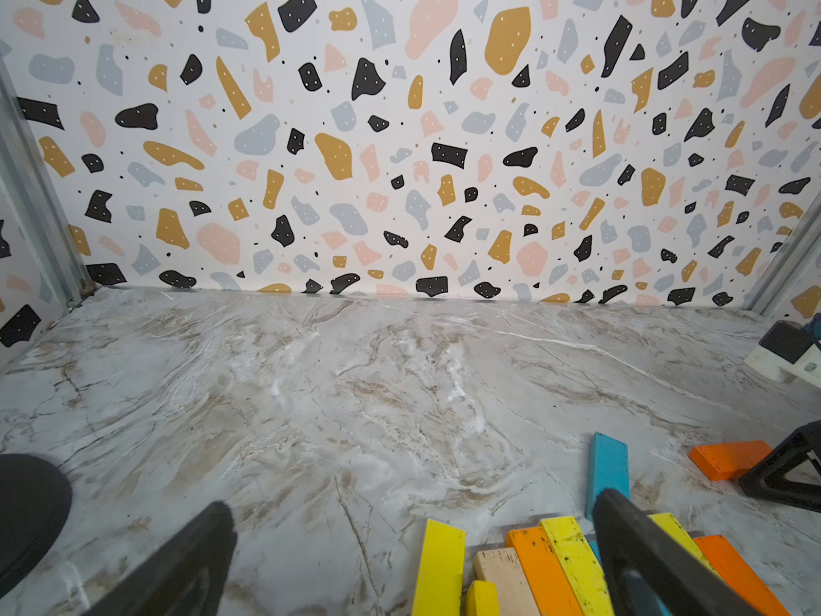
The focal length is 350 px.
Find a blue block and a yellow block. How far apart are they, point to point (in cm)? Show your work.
Blue block: pixel (609, 452), depth: about 33.0 cm
Yellow block: pixel (442, 557), depth: about 24.0 cm
Gap in the image plane: about 17.4 cm
Depth gap = 33.0 - 24.0 = 9.0 cm
Total distance = sqrt(gap in the image plane^2 + depth gap^2) = sqrt(17.4^2 + 9.0^2) = 19.6 cm
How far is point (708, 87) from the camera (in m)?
0.491
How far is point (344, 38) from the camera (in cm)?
40.9
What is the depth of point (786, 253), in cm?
64.1
